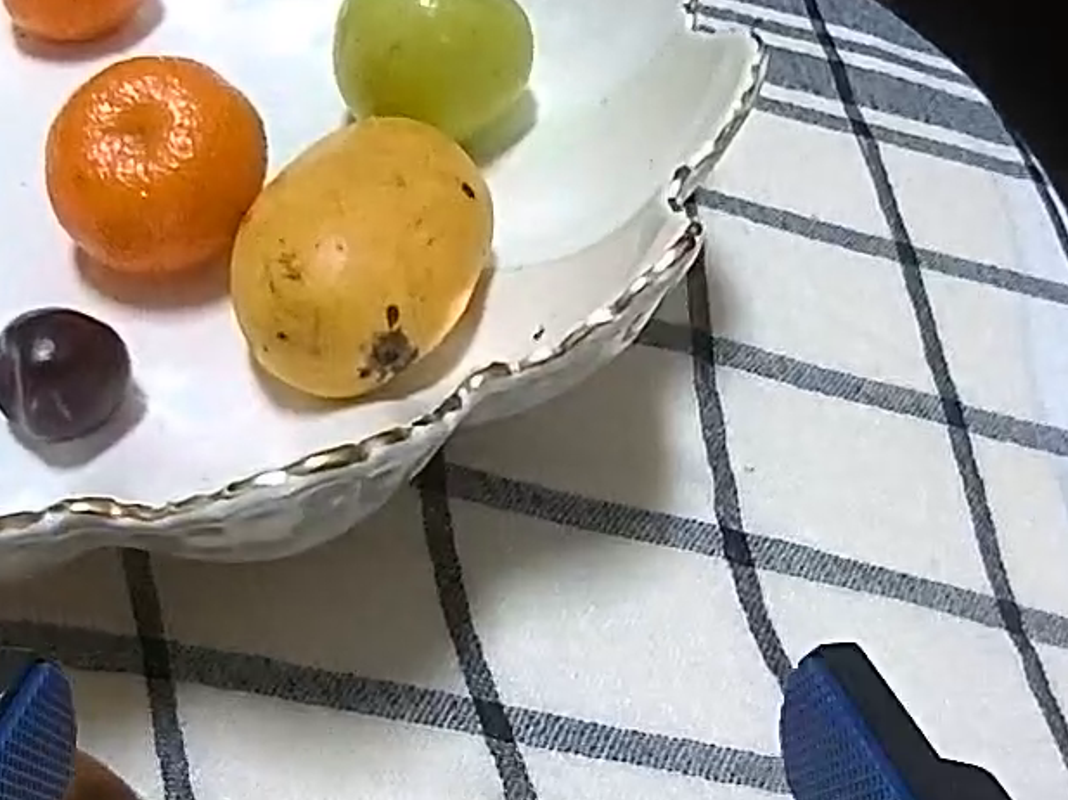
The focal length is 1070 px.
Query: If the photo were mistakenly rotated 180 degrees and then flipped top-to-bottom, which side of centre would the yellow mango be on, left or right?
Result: right
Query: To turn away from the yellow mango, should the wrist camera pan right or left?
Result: right
